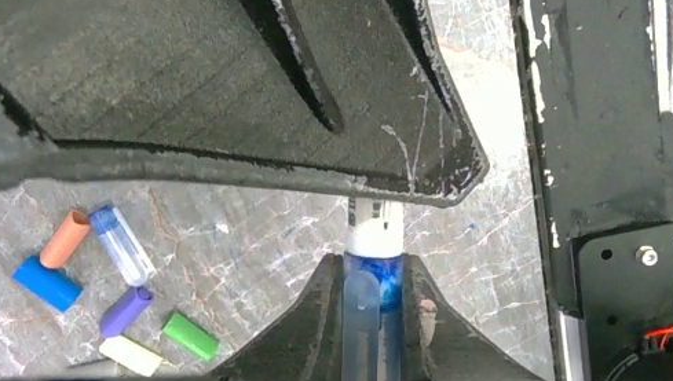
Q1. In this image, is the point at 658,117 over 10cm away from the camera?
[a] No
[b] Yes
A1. [b]

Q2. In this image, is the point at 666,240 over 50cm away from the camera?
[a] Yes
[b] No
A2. [b]

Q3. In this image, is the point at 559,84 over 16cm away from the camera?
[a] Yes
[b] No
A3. [a]

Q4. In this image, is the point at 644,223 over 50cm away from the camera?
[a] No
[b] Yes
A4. [a]

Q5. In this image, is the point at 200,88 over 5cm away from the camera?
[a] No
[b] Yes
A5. [b]

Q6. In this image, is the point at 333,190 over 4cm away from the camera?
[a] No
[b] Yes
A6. [b]

